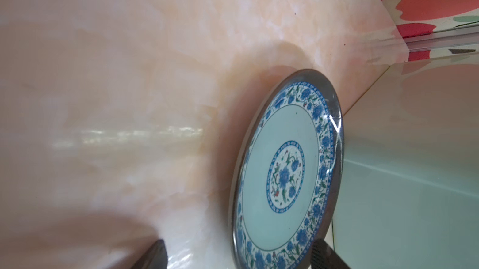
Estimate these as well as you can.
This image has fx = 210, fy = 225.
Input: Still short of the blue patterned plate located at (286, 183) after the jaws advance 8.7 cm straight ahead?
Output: No.
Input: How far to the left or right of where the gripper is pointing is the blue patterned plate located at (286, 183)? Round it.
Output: 4 cm to the right.
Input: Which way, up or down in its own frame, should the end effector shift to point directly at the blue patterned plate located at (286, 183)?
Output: Down.
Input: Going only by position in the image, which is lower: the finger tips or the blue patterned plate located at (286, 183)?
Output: The finger tips.
